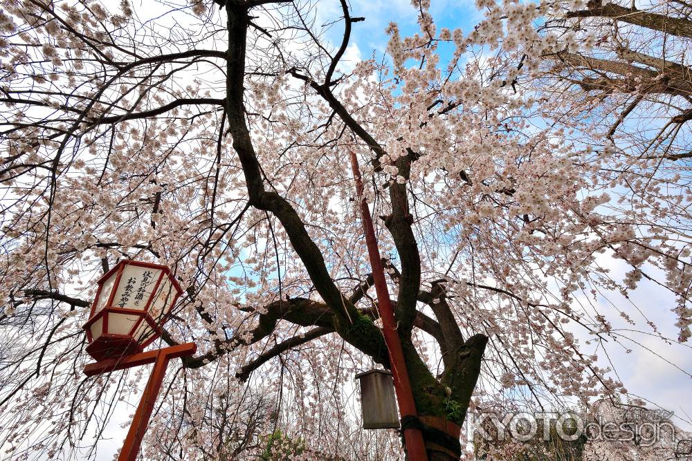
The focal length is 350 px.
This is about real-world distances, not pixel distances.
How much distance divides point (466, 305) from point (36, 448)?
4.21 metres

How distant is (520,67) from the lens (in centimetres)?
223

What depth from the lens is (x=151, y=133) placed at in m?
3.94

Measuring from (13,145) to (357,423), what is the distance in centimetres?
504

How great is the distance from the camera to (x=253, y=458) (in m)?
9.25

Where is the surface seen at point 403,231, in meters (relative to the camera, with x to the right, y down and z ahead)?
(0.47, 0.01, 2.91)

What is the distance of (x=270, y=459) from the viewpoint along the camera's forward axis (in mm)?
10656

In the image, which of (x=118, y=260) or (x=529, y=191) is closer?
(x=529, y=191)

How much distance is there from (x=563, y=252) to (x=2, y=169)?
3751 millimetres

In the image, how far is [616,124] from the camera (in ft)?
13.6

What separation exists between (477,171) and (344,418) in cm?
372

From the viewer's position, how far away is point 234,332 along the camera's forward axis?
161 inches

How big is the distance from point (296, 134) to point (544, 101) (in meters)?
2.86

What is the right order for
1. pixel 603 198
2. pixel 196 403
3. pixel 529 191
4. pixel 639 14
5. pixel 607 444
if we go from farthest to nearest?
pixel 196 403
pixel 607 444
pixel 639 14
pixel 603 198
pixel 529 191

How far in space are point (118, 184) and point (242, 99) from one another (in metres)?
1.60

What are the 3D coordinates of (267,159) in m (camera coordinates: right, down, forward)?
(-0.95, -0.86, 4.28)

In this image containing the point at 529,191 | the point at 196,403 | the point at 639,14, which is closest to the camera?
the point at 529,191

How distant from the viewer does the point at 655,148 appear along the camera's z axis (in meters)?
3.55

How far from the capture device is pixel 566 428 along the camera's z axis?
15.5ft

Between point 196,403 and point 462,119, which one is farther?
point 196,403

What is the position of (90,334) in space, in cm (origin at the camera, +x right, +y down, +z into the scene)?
(-181, 74, 252)

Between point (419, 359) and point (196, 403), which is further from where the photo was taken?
point (196, 403)

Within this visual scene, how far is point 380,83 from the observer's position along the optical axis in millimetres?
3811
